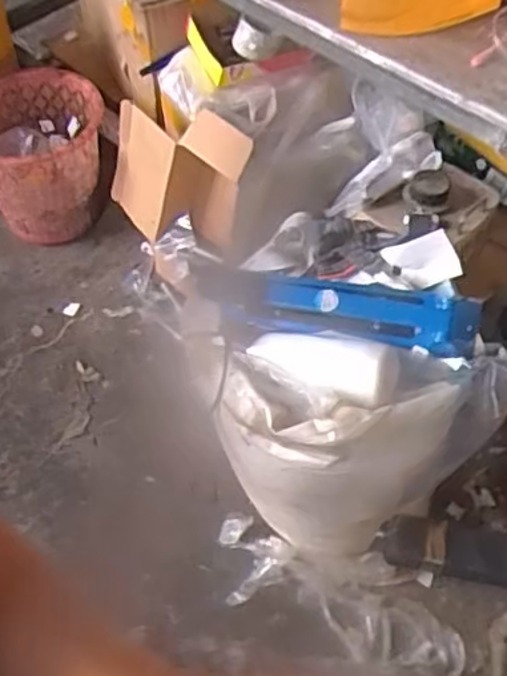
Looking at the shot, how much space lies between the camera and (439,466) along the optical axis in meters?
0.91

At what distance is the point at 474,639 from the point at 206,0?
1.05m

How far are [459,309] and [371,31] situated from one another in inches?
15.59

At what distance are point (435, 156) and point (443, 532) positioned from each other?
2.441 ft

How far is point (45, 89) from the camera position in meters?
1.42

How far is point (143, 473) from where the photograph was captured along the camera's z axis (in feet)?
3.93

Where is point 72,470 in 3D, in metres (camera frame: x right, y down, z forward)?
(-0.305, 0.223, 1.219)

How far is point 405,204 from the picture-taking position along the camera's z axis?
1196 mm

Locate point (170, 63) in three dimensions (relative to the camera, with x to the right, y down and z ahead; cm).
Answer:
(-14.0, -46.1, 125.3)

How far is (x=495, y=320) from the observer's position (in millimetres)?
1346

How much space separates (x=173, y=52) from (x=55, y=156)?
280mm

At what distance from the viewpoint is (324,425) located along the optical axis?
2.567 feet

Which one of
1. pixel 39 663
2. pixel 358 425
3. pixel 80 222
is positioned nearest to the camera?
pixel 39 663

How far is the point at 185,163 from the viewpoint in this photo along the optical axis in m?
1.21

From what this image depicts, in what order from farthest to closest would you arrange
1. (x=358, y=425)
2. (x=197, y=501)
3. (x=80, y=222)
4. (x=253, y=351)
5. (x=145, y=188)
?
(x=80, y=222) → (x=145, y=188) → (x=197, y=501) → (x=253, y=351) → (x=358, y=425)

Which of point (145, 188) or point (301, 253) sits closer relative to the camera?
point (301, 253)

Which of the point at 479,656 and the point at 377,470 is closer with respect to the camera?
the point at 377,470

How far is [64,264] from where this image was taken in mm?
1477

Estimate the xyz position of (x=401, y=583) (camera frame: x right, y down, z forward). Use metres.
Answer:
(0.218, 0.366, 1.122)

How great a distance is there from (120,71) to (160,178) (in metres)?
0.31

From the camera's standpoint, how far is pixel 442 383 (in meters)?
0.85

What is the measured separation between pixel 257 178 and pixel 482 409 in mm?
629
